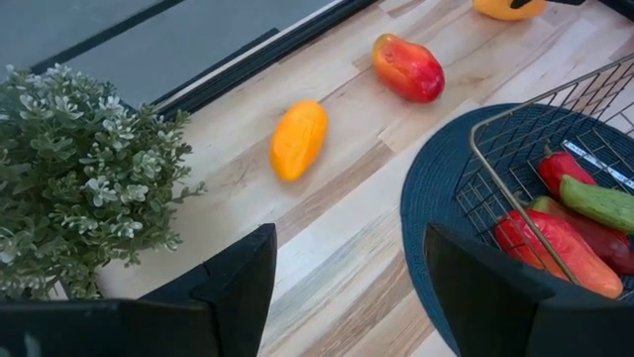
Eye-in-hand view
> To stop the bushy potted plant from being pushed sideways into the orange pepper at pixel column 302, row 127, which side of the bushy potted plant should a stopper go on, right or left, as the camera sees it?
right
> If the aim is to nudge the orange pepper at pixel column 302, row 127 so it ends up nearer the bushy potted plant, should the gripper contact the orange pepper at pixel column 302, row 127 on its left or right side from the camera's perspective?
right
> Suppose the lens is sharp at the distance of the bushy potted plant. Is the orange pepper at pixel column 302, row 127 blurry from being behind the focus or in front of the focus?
behind the focus
